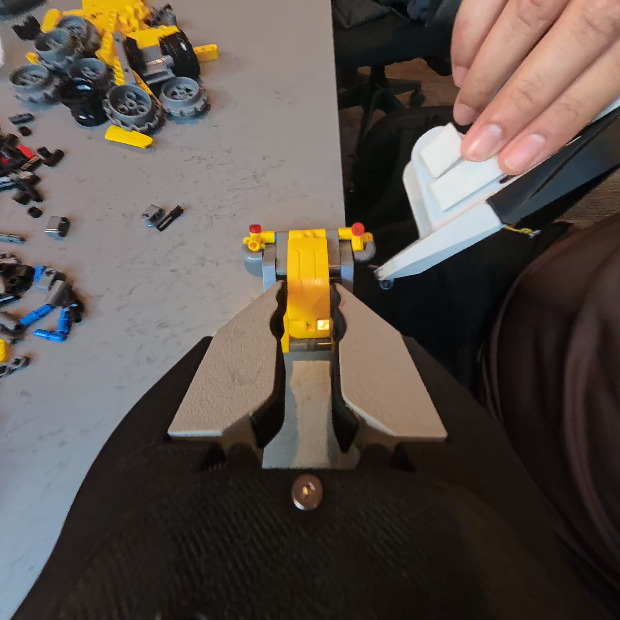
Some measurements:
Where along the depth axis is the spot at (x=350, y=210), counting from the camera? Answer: around 862 mm
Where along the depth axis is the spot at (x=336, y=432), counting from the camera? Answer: around 79 mm
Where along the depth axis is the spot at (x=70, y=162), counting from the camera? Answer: around 207 mm
